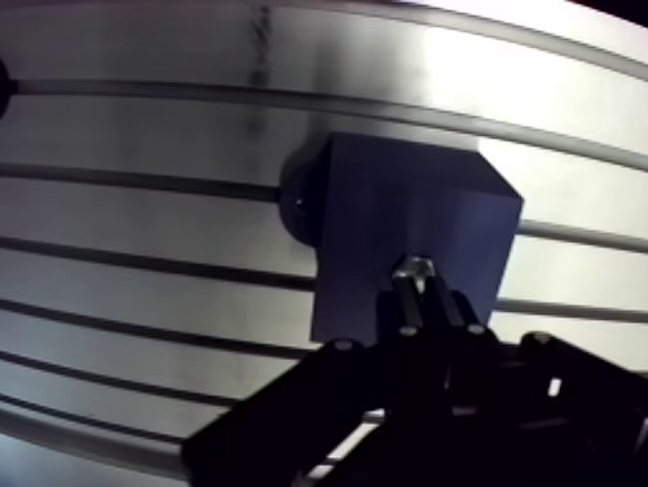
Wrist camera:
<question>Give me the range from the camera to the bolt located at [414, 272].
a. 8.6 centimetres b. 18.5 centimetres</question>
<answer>b. 18.5 centimetres</answer>
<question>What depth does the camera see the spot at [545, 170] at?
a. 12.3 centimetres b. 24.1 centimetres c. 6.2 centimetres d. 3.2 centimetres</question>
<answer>b. 24.1 centimetres</answer>
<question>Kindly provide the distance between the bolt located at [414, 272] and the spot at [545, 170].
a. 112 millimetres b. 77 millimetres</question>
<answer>a. 112 millimetres</answer>
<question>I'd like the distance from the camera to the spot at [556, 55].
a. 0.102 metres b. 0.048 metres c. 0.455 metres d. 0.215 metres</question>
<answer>d. 0.215 metres</answer>
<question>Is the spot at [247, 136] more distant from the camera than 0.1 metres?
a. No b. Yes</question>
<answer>b. Yes</answer>
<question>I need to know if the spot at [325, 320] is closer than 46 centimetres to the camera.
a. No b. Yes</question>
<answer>b. Yes</answer>
